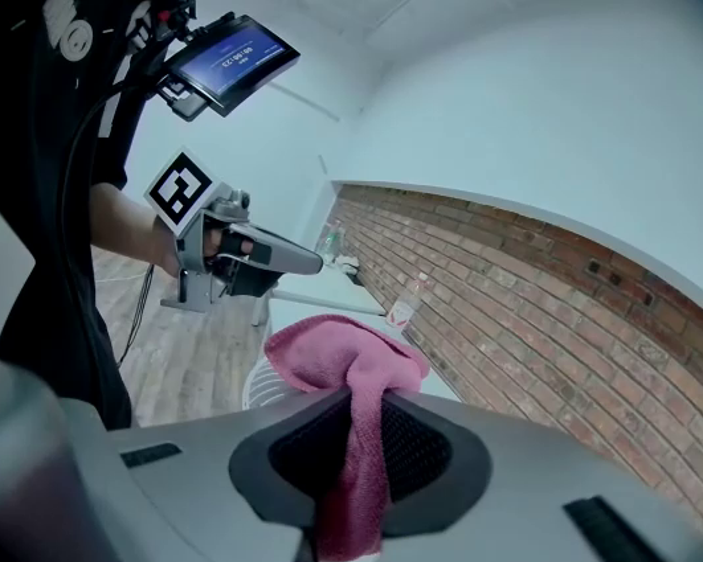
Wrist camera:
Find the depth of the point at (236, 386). It's roughly 103.6 cm from the lens.
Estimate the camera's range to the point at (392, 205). 129.5 cm or so.
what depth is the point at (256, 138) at Somewhere near 179.3 cm.
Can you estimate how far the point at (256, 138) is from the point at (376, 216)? Just about 164.1 cm.
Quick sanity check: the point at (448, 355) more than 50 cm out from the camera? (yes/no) Yes
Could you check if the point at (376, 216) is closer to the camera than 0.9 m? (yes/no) No
